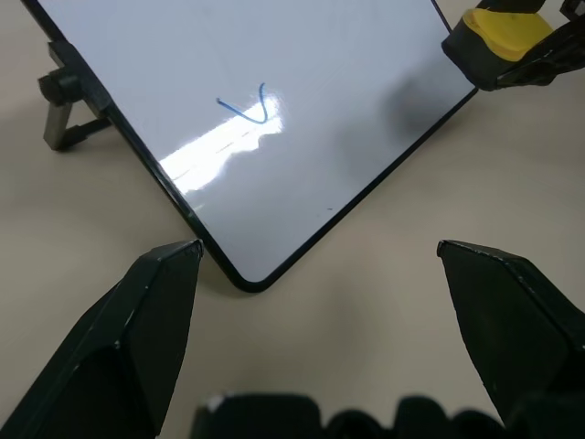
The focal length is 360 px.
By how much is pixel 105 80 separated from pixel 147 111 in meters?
0.020

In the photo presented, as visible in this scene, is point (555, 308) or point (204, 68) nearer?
point (555, 308)

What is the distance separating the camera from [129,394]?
62 mm

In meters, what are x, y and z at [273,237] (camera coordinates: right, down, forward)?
(-0.009, 0.007, 0.176)

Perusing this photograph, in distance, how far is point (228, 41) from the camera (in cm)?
17.9

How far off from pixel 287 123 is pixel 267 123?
1.2cm

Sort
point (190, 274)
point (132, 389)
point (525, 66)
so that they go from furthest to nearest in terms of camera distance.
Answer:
point (525, 66), point (190, 274), point (132, 389)

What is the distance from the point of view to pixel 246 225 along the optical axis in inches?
6.68

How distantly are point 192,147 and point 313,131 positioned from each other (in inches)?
2.65

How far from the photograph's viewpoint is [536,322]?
0.065 meters

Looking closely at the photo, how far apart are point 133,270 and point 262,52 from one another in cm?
15.2

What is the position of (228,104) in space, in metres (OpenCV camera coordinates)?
(-0.031, -0.057, 0.175)

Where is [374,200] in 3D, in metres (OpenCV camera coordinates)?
(0.049, -0.013, 0.215)

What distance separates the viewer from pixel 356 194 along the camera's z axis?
0.207m

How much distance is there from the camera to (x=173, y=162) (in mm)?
158

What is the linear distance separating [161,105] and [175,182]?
0.035m

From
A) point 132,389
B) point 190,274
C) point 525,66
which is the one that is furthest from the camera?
point 525,66

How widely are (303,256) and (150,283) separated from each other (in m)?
0.124

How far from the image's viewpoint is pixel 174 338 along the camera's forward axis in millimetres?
78

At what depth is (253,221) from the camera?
0.564ft

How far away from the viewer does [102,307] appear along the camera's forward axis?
0.208ft

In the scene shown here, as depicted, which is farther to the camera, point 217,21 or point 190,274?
point 217,21

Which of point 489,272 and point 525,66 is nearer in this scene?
point 489,272
